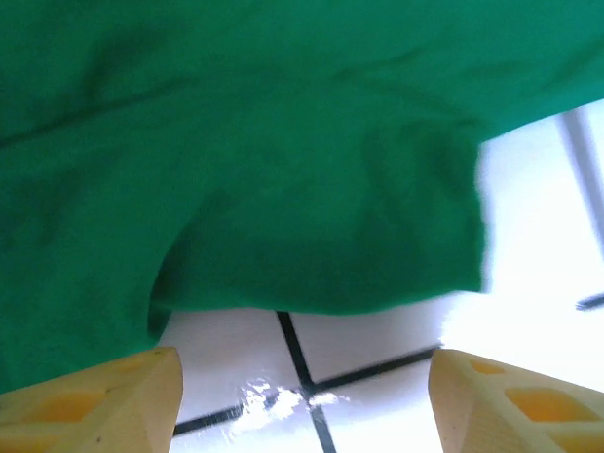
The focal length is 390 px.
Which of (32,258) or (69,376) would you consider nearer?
(69,376)

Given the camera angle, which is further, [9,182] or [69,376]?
[9,182]

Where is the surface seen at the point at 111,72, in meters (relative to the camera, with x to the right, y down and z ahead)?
(-0.055, -0.045, 0.111)

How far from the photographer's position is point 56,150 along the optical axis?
11.2cm

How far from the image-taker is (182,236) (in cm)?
11.1

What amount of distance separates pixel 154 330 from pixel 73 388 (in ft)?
0.136

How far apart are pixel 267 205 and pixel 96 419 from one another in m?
0.067

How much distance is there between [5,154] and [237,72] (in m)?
0.073

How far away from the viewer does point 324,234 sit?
0.111m

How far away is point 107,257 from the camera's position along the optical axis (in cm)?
11.0

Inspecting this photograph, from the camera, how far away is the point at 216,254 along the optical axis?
0.368ft

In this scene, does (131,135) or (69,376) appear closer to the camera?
(69,376)

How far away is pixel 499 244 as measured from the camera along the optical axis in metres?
0.114

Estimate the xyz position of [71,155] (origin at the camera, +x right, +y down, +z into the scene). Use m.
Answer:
(-0.068, -0.021, 0.112)

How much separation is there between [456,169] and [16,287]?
13.1cm

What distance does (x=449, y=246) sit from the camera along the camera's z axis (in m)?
0.106

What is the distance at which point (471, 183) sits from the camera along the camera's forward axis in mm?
105

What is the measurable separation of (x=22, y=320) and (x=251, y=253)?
0.069m

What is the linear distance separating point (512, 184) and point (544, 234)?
0.017 metres

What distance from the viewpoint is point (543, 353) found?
11.5 centimetres

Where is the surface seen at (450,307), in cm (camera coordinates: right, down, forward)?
(4.4, 2.4, 11.5)
